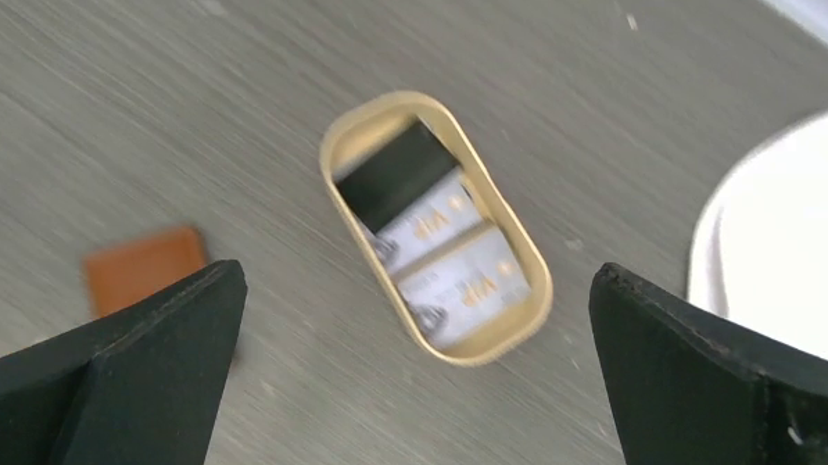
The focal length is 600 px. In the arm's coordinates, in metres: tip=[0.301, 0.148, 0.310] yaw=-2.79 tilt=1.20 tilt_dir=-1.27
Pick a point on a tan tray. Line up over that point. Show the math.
Tan tray: pixel (372, 122)
Where the gripper would land: (365, 359)
Error right in the picture ≈ 0.000 m
Error up in the picture ≈ 0.167 m
Picture right, in the arm's axes = (cos(yaw), sin(yaw)) = (cos(-2.79), sin(-2.79)) = (-0.939, -0.344)
Picture up, in the arm's axes = (-sin(yaw), cos(yaw)) = (0.344, -0.939)
Move = error right · picture right + error up · picture up = 0.000 · (-0.939, -0.344) + 0.167 · (0.344, -0.939) = (0.057, -0.157) m
Target = tip + move = (0.301, 0.148) + (0.057, -0.157) = (0.358, -0.009) m
Distance to move = √(0.057² + (-0.157)²) = 0.167 m
Lined up already (within 0.02 m)? 0.167 ≥ 0.02, so no
